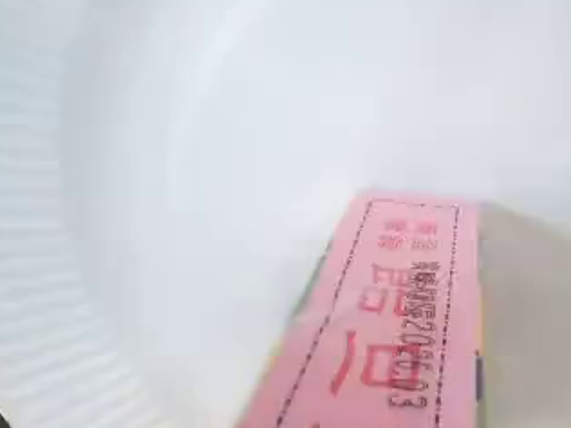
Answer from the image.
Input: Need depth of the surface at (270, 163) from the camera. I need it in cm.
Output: approximately 15.8 centimetres
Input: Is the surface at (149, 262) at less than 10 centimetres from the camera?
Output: no
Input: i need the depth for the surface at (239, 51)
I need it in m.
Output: approximately 0.151 metres
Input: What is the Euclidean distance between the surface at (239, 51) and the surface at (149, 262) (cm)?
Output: approximately 4.3 centimetres
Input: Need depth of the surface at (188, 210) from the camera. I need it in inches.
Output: approximately 6.5 inches
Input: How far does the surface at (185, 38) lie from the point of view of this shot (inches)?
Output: approximately 6.0 inches
